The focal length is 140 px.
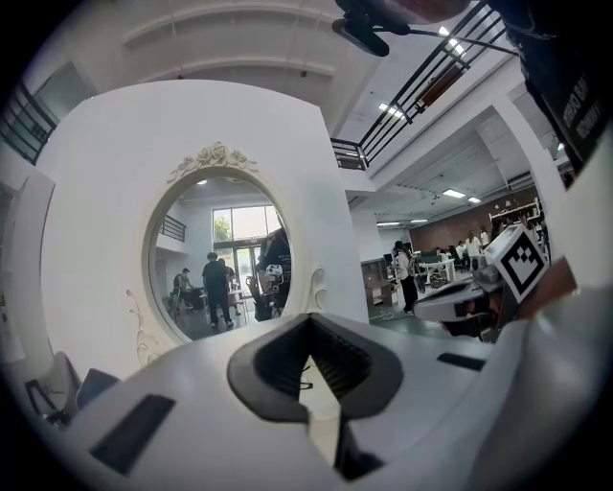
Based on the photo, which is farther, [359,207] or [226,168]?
[359,207]

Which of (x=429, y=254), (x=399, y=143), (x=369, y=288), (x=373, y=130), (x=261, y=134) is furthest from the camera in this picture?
(x=429, y=254)

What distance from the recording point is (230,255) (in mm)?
409

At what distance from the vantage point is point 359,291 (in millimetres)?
494

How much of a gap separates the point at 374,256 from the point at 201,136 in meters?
4.183

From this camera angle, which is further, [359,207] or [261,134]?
[359,207]

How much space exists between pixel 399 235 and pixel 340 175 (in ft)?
16.794

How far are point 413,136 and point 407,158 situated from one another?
37.4 centimetres

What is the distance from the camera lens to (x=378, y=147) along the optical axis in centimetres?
257.4

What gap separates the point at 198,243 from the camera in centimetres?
38.9

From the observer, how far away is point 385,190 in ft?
8.799

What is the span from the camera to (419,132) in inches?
60.29

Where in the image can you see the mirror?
(215, 254)

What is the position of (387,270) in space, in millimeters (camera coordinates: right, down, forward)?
(2282, 722, 3793)

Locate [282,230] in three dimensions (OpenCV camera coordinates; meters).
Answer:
(-0.078, -0.046, 0.439)

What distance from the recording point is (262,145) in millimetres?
469

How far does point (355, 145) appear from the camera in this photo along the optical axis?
9.411 ft

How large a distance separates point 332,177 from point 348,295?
0.454m
